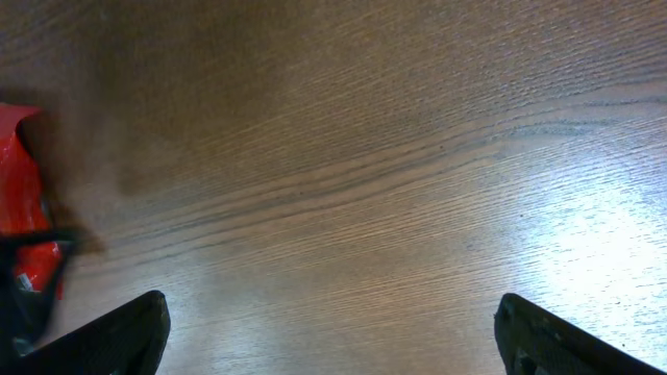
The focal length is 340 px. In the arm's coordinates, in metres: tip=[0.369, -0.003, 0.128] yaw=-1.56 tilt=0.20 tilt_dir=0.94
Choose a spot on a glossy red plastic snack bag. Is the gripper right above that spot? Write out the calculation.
Glossy red plastic snack bag: at (24, 219)
Going straight down, the gripper lands at: (364, 176)
Error right in the picture ≈ -0.259 m
Error up in the picture ≈ -0.041 m
Picture right, in the arm's axes = (cos(yaw), sin(yaw)) = (cos(-1.56), sin(-1.56)) = (0.011, -1.000)
Picture up, in the arm's axes = (-sin(yaw), cos(yaw)) = (1.000, 0.011)
Move = error right × picture right + error up × picture up = -0.259 × (0.011, -1.000) + (-0.041) × (1.000, 0.011) = (-0.044, 0.259) m
Target = tip + move = (0.369, -0.003) + (-0.044, 0.259) = (0.325, 0.256) m
Distance to move = √((-0.044)² + 0.259²) = 0.263 m
Lined up (within 0.02 m)? 0.263 ≥ 0.02, so no
